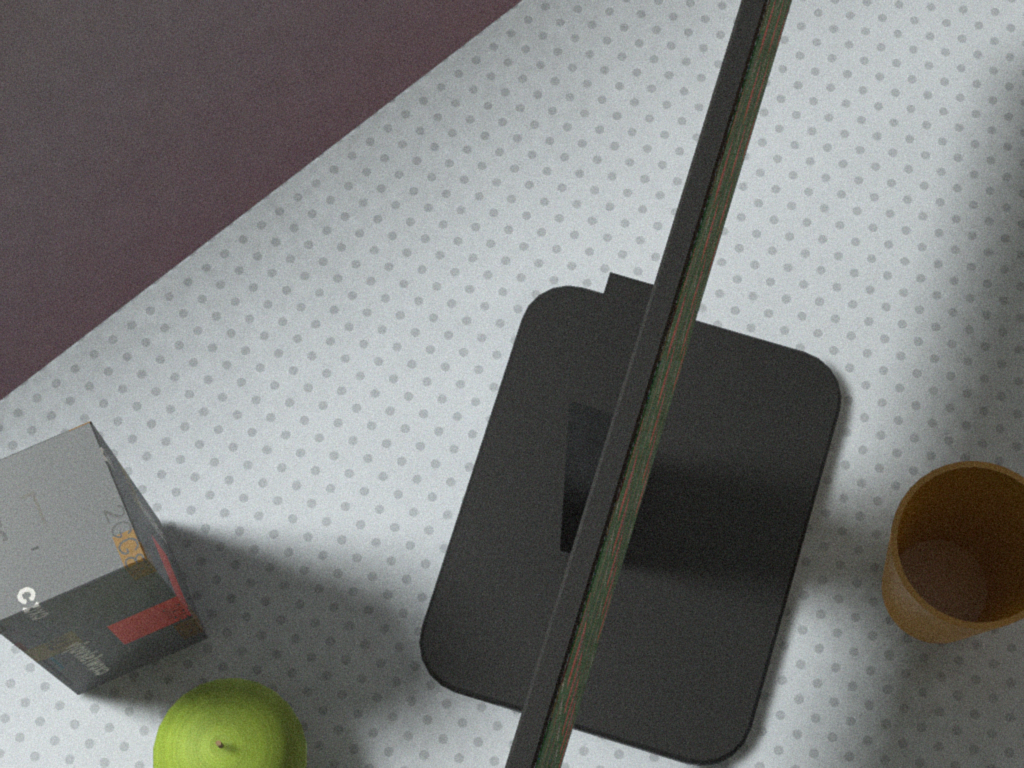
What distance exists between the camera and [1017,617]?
101.6 cm

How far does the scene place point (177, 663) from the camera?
1.118 meters

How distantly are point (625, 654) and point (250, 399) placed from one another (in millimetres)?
234

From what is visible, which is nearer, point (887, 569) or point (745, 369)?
point (887, 569)

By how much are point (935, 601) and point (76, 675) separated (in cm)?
42.4

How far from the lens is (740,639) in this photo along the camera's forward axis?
1.110 metres

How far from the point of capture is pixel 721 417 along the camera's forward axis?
1142mm

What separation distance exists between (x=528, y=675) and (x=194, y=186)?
0.730 metres

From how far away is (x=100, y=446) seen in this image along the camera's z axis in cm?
95.4

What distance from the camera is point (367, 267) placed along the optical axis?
1.177m

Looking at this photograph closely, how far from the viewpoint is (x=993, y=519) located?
108.1 centimetres

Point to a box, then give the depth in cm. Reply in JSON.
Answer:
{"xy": [87, 565], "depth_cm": 93.9}

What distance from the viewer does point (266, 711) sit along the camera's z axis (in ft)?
3.453

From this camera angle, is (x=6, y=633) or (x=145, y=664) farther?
(x=145, y=664)

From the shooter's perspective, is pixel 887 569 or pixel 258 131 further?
pixel 258 131

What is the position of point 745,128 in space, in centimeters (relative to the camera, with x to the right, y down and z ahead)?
(9.1, -10.0, 87.4)

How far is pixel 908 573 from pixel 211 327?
379 mm

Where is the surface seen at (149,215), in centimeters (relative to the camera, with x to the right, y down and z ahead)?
(-27.6, -12.8, 170.8)
